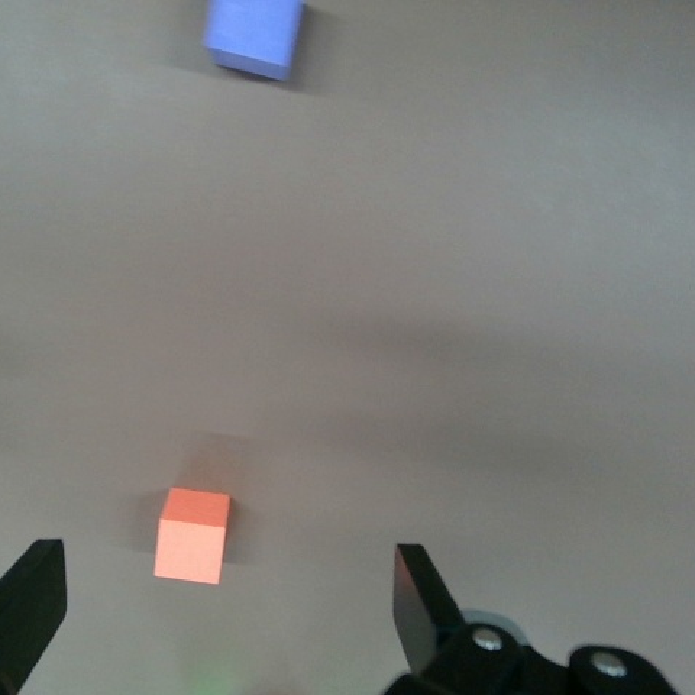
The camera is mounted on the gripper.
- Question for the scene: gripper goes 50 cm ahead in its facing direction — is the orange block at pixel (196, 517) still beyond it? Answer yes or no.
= no
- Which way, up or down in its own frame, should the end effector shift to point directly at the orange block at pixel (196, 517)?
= down
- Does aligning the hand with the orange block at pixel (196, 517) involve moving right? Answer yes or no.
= no
